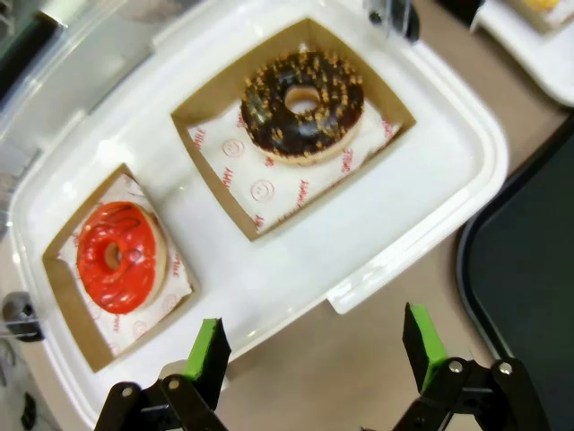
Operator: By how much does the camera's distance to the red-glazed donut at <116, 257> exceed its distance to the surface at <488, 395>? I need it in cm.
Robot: 16.8
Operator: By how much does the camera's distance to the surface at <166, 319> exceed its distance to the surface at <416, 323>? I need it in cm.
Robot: 12.3
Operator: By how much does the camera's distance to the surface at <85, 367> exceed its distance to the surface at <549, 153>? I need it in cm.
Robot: 5.8
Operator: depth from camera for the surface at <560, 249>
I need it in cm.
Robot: 20.1
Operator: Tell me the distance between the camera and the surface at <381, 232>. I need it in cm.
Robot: 23.2
